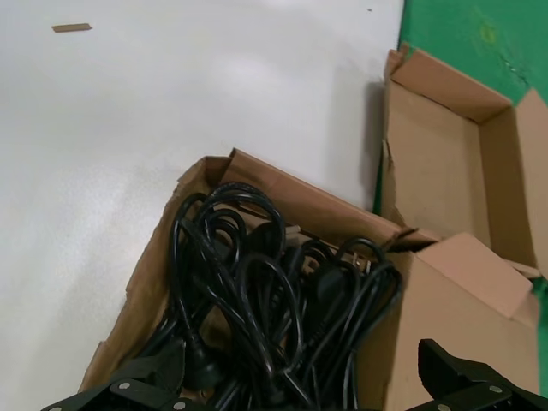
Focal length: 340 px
Which one is more distant from the lens: the point at (311, 59) or the point at (129, 24)?
Answer:
the point at (311, 59)
Is the point at (457, 173) further back in the scene than the point at (222, 173)? (yes/no)
Answer:
yes
Which one's nearer, the point at (247, 318) or the point at (325, 44)?
Answer:
the point at (247, 318)
the depth at the point at (414, 308)? A rough figure will do.
Answer:
approx. 31 centimeters
Based on this photo, what's the distance between the point at (457, 173) and the point at (222, 173)? A rough figure will do.
Answer:
approx. 33 centimeters
